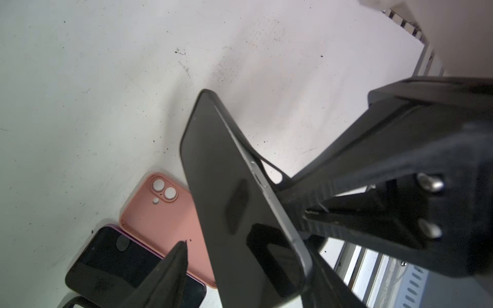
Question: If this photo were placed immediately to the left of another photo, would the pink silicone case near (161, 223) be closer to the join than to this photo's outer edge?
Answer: No.

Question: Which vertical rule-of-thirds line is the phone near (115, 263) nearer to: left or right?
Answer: Left.

